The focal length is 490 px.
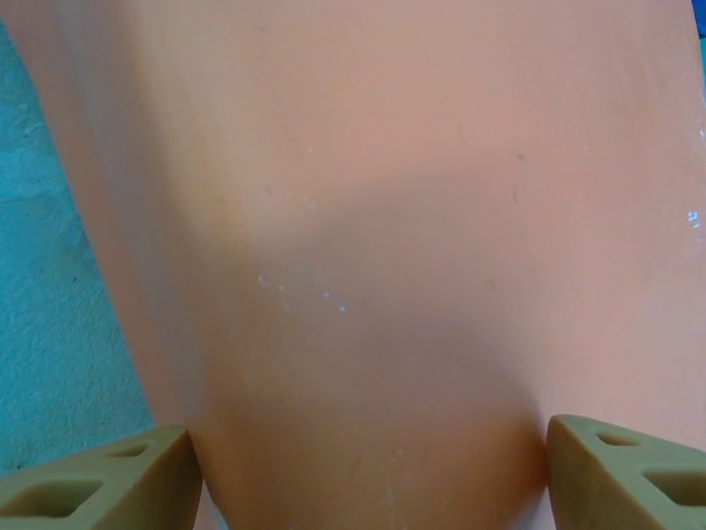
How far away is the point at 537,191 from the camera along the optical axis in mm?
110

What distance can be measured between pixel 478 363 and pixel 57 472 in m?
0.073

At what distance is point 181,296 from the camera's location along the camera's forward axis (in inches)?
3.27

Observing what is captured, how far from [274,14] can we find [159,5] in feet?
0.060

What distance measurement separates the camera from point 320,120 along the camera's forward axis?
0.085 metres

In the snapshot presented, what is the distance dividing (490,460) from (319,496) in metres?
0.036

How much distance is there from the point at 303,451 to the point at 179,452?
0.078 feet

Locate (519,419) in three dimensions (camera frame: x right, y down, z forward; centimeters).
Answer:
(3.4, 3.1, 9.9)

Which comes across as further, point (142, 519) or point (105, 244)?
point (105, 244)

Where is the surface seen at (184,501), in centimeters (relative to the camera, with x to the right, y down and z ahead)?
(-3.0, 4.3, 8.8)

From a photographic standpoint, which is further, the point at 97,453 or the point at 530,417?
the point at 530,417

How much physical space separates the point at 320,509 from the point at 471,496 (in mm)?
31

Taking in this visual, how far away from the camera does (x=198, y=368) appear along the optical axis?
0.083 m

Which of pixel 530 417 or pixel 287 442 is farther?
pixel 530 417

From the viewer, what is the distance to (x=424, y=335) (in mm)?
89

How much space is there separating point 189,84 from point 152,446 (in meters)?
0.059

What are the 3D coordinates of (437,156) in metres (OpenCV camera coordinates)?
(0.017, -0.021, 0.096)

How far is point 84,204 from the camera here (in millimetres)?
108

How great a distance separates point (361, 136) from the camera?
0.089m

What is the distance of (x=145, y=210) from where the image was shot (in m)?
0.086

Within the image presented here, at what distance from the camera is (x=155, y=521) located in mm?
77
